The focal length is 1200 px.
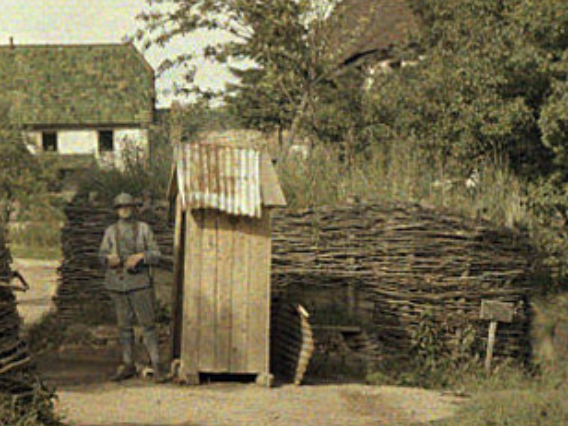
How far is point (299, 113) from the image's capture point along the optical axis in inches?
942

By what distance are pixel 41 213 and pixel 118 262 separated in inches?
827

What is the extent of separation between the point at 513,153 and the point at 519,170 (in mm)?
273

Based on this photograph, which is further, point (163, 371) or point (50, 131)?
point (50, 131)

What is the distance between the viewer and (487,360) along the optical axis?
15810 mm

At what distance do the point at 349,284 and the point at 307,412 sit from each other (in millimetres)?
3882

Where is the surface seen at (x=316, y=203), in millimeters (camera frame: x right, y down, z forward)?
(440, -133, 16757)

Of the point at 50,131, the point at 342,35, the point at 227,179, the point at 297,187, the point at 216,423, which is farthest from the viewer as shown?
the point at 50,131

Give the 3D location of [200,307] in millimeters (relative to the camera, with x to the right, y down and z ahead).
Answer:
(-977, 1089, 13950)

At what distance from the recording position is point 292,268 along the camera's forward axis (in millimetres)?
16264

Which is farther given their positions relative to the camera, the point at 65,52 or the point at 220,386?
the point at 65,52

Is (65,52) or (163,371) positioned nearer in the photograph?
(163,371)

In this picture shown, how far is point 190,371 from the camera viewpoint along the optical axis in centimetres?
1395

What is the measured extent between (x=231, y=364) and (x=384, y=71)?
40.6 feet

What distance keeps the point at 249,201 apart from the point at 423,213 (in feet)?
9.85

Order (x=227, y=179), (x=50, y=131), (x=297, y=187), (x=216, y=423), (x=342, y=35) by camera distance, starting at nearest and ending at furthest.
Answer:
1. (x=216, y=423)
2. (x=227, y=179)
3. (x=297, y=187)
4. (x=342, y=35)
5. (x=50, y=131)

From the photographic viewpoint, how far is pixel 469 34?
64.2 feet

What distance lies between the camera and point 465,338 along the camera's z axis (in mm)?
15963

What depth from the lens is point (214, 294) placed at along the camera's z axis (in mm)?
13973

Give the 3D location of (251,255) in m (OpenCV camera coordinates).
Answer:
(-0.38, 0.49, 14.09)

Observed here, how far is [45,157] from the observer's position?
4312 cm

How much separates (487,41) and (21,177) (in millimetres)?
17009

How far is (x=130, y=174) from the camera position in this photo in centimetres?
2033
